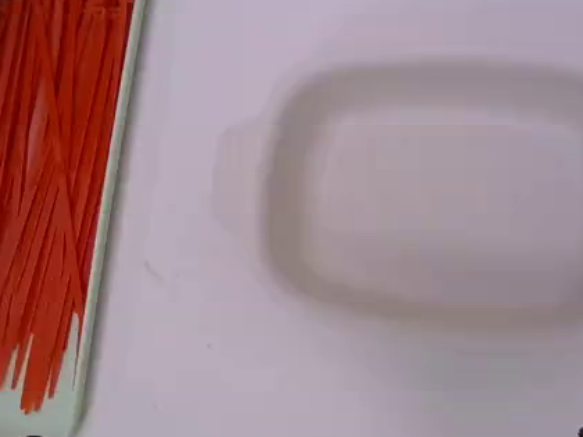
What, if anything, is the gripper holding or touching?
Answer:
Can't tell; gripper not visible
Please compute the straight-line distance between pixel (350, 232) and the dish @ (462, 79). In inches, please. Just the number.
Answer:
4.0
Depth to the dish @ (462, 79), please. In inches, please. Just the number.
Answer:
11.4
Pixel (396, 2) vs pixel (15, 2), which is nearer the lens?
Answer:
pixel (396, 2)
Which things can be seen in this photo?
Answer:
Red strips, a pale tray, a blurry white dish-like container
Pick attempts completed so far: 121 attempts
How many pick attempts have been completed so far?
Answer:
So far, 121 pick attempts have been completed.
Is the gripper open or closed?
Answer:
No gripper fingers are in view, so it can't be told whether it is open or closed.
